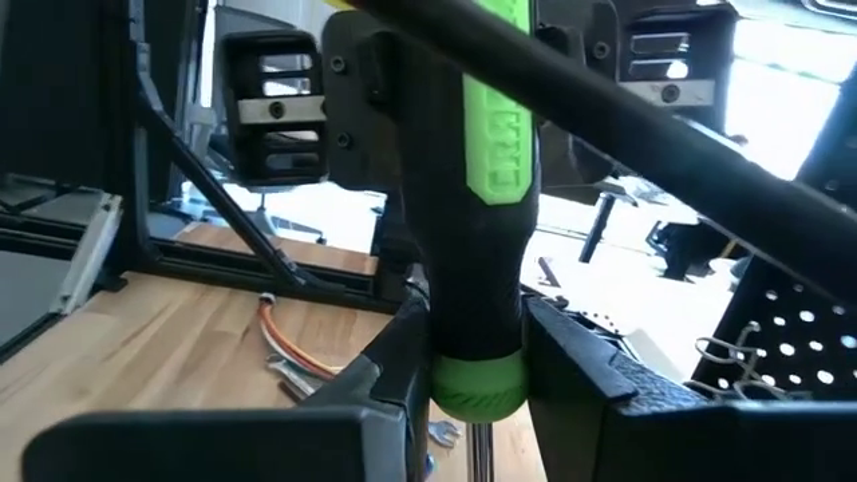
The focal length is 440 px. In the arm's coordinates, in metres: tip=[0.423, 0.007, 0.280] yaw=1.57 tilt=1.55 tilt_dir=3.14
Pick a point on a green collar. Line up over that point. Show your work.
Green collar: pixel (477, 382)
Going straight down, the gripper lands: below the image
Gap right in the image ≈ -0.002 m
Gap up in the image ≈ -0.023 m, after correcting for the viewing angle (in raw pixels, the point is above the landing spot)
Image right, in the arm's axes = (cos(yaw), sin(yaw)) = (cos(1.57), sin(1.57)) = (0.001, 1.000)
Image up, in the arm's axes = (-sin(yaw), cos(yaw)) = (-1.000, 0.001)
Move = gap right × image right + gap up × image up = -0.002 × (0.001, 1.000) + (-0.023) × (-1.000, 0.001) = (0.023, -0.002) m
New position = tip + move = (0.423, 0.007) + (0.023, -0.002) = (0.446, 0.005) m
Length of the move = √(0.023² + (-0.002)²) = 0.023 m
Lined up before moving (within 0.02 m)? 0.023 ≥ 0.02, so no
